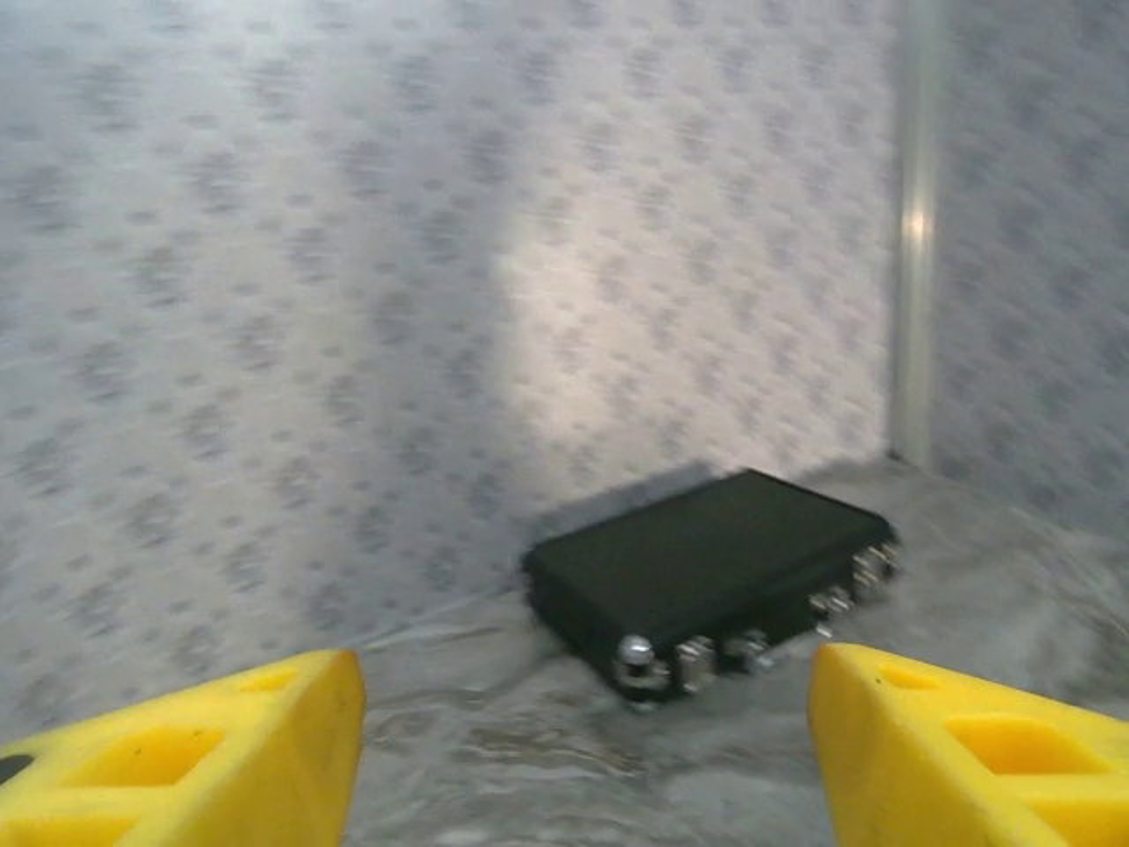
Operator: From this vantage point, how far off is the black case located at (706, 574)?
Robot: 0.576 metres.
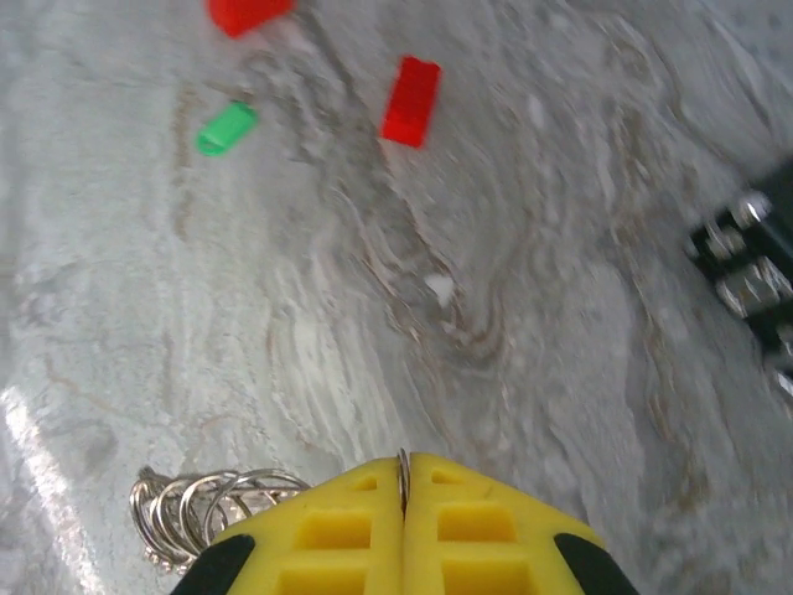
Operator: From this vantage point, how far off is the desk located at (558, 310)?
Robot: 0.324 metres.
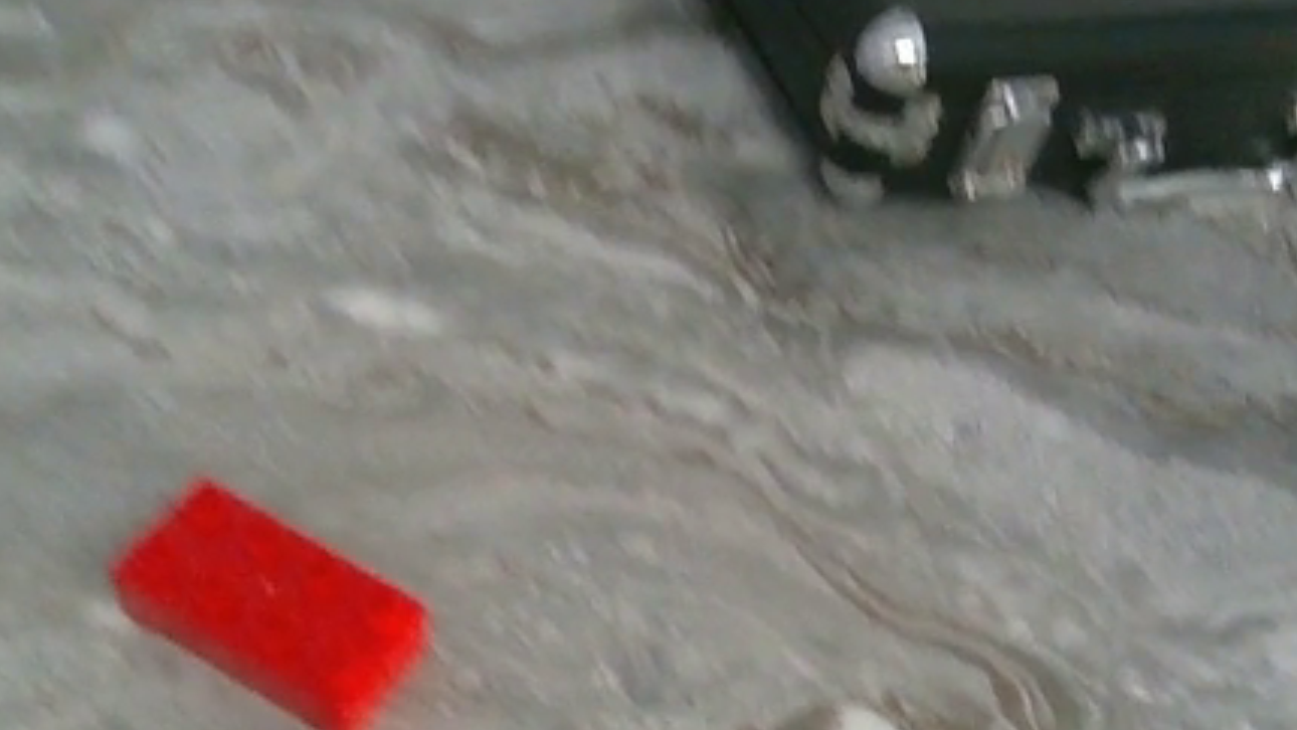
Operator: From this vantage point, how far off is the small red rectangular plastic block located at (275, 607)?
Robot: 0.256 metres.
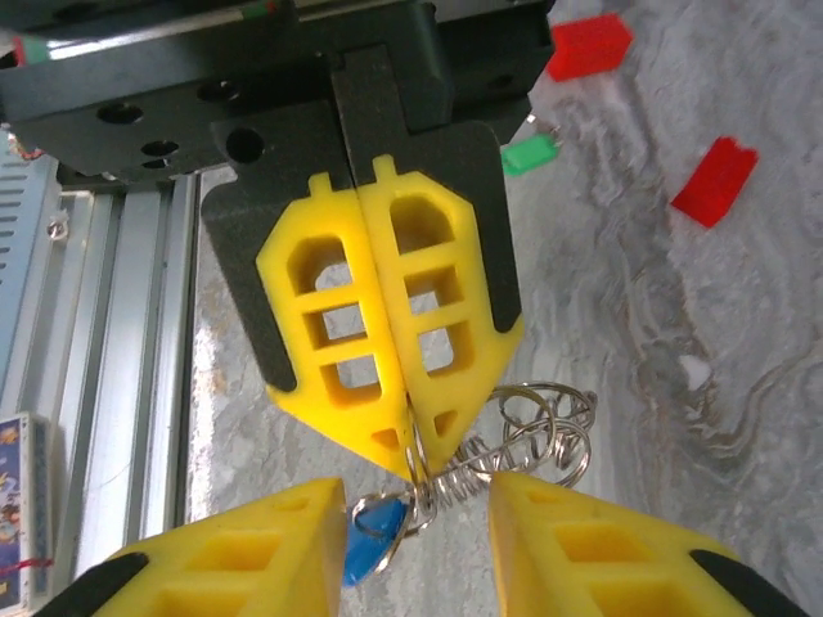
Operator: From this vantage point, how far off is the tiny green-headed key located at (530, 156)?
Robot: 0.355 metres.
